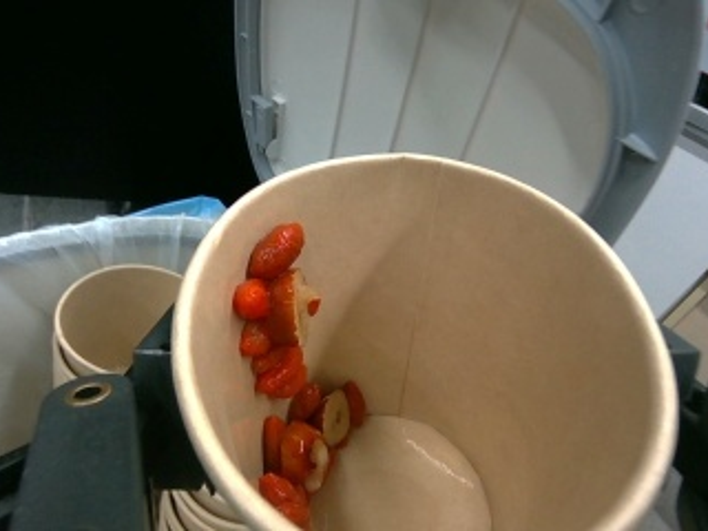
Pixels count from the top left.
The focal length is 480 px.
the point at x=483, y=302 depth estimate: 4.6 inches
the point at x=315, y=105 distance from lens: 9.1 inches
the point at x=417, y=394 depth from viewpoint: 6.2 inches
the point at x=622, y=175 to the point at x=299, y=310 dist: 4.1 inches
